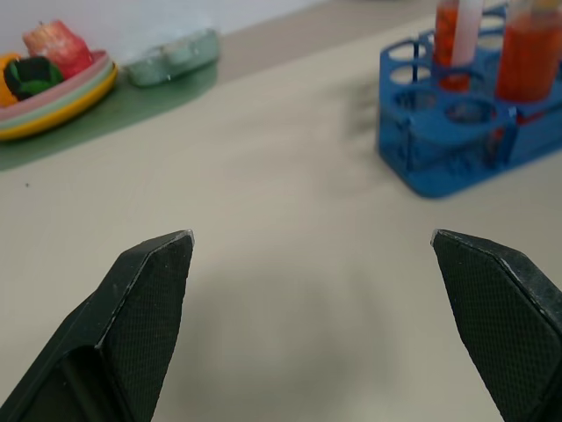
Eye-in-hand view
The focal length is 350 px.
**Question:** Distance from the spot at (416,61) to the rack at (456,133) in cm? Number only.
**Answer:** 8.8

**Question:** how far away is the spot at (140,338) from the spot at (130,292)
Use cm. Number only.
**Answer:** 1.0

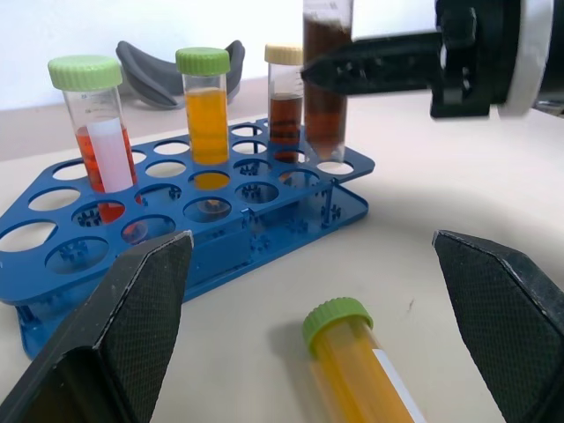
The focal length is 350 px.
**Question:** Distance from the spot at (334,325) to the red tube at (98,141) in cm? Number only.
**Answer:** 16.3

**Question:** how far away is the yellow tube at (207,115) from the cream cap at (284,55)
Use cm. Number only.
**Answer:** 7.1

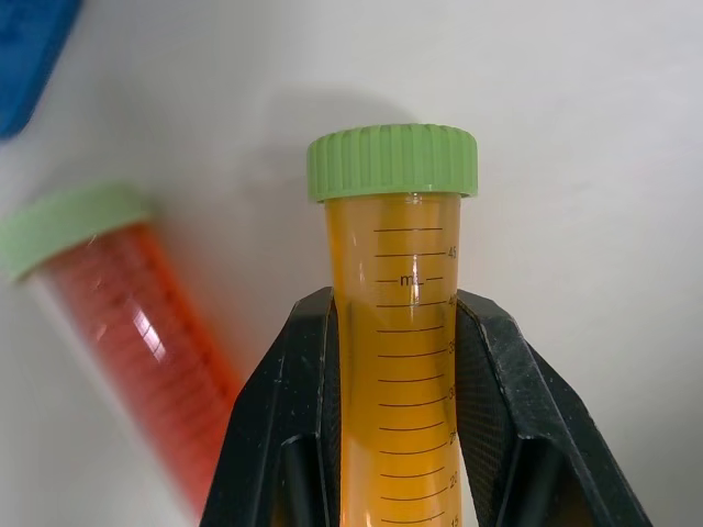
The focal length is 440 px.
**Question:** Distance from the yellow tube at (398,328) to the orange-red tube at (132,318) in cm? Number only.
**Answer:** 6.6

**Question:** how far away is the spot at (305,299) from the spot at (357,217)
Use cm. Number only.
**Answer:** 2.1

